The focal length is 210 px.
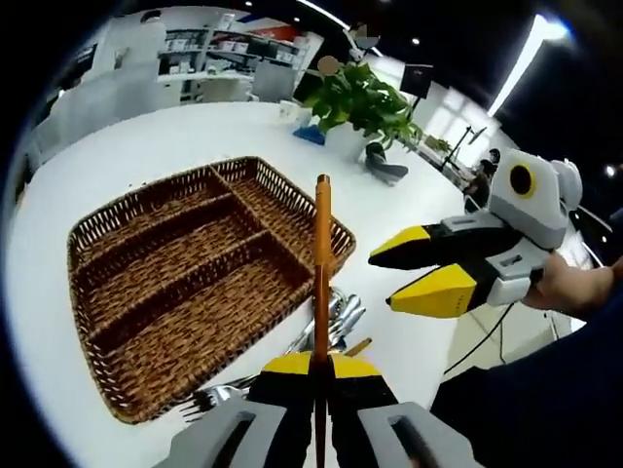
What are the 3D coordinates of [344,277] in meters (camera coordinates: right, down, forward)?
(0.032, 0.038, 0.305)

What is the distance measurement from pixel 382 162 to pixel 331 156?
17.0 cm

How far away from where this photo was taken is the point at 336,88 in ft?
1.52

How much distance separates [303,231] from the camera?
1.078 ft

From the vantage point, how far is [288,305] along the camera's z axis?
0.641 ft

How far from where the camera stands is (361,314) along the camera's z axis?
0.27 meters

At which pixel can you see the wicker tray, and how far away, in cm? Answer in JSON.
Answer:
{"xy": [175, 283], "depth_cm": 15.7}

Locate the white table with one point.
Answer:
(117, 166)

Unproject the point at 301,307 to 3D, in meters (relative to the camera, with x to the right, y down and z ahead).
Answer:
(-0.026, 0.068, 0.244)

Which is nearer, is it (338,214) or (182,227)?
(182,227)

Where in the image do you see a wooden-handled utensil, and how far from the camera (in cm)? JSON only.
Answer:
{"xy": [322, 263], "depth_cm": 10.6}

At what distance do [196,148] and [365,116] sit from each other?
18.06 inches

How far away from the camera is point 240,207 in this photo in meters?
0.26

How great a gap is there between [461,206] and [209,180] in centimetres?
127.6

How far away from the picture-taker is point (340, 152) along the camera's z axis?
2.059 feet

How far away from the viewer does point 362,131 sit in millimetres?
557

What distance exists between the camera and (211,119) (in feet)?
1.73

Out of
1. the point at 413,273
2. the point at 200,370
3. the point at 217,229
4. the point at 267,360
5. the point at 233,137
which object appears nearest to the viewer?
the point at 200,370

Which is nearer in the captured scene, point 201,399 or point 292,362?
point 292,362

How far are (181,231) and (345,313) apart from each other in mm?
242
